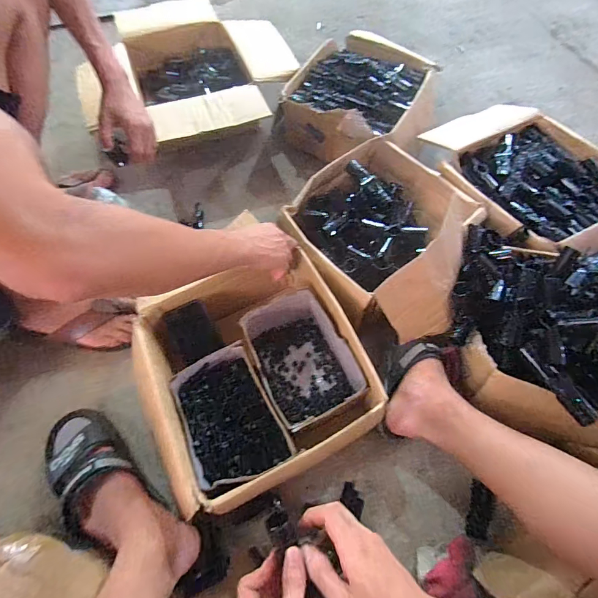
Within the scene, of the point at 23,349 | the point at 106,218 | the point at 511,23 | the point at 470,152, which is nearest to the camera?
the point at 106,218

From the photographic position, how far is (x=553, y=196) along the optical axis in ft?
2.531

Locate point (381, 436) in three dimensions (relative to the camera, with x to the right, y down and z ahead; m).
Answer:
(0.143, 0.235, 0.647)

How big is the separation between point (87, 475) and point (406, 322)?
0.532 metres

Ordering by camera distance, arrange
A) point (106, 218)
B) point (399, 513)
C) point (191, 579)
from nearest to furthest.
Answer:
point (106, 218) → point (191, 579) → point (399, 513)

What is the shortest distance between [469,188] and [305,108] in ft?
1.400

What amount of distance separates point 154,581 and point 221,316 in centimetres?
38.3

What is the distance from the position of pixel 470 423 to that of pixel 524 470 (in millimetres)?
84

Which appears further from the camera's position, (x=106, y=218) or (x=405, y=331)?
(x=405, y=331)

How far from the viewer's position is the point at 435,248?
0.564 m

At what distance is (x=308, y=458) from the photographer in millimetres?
532

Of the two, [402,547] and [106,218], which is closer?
[106,218]

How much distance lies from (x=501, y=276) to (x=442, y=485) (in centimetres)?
35.8

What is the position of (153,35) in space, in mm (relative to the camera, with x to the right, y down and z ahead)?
(-398, -727, 1037)

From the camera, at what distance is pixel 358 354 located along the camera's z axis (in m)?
0.588

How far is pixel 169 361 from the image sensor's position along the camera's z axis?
0.671 m

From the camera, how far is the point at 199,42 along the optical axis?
3.500 feet

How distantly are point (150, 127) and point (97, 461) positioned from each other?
0.607 meters

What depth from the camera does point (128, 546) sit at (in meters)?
0.499

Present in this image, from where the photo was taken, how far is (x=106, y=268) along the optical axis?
0.354 metres

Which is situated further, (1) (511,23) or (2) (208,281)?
(1) (511,23)

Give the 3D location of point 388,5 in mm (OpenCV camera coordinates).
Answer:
(350, -1138, 1393)

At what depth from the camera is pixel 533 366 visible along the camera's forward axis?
545 millimetres
